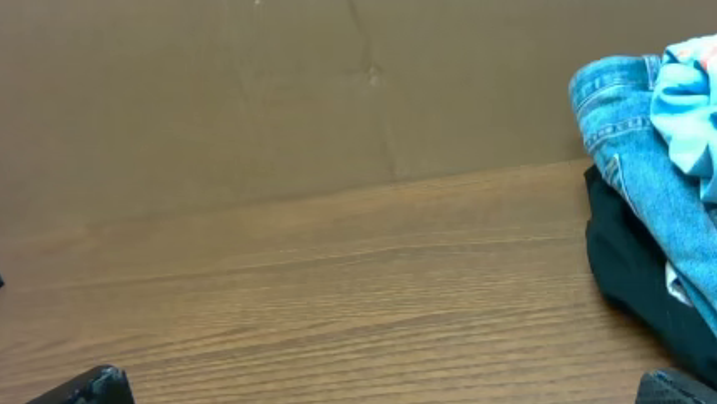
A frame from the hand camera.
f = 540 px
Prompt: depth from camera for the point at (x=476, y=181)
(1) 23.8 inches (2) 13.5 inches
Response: (1) 23.8 inches

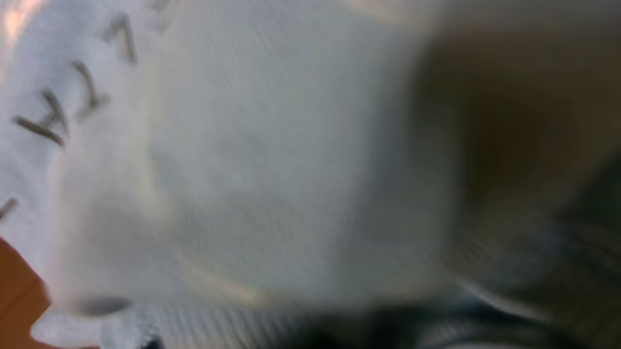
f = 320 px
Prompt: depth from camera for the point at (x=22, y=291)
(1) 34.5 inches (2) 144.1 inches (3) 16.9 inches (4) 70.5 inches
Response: (3) 16.9 inches

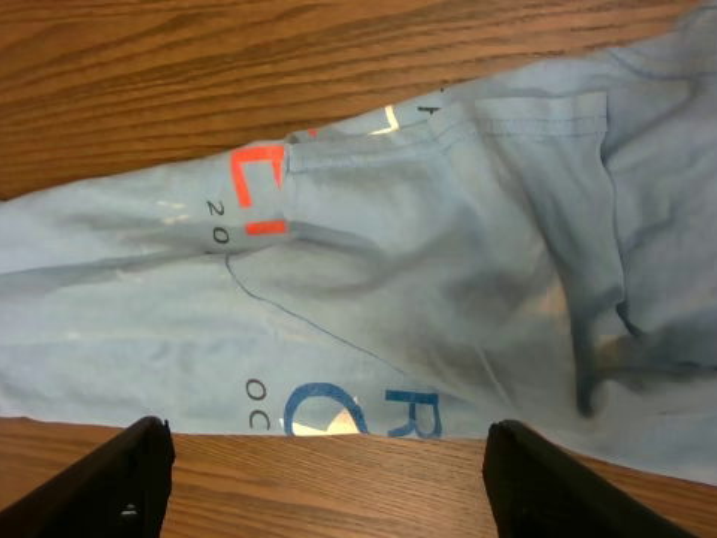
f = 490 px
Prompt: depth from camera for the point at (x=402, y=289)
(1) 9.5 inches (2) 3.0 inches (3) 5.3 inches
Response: (1) 9.5 inches

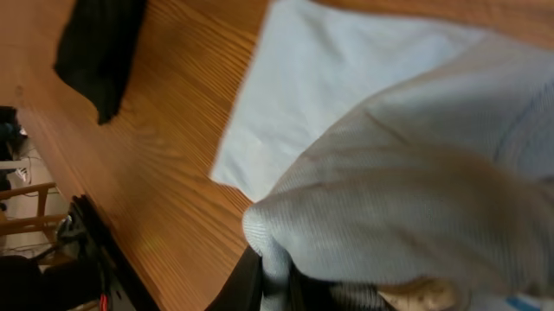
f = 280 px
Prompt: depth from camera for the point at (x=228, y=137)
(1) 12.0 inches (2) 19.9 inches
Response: (1) 12.0 inches

